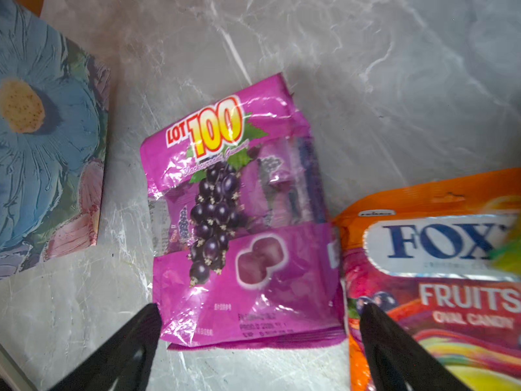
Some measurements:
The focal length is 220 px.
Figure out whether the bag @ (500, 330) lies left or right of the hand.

right

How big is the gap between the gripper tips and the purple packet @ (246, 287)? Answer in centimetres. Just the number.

4.0

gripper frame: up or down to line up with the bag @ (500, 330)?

down

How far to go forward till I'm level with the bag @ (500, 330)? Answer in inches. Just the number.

0.4

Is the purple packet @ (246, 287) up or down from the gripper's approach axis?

down

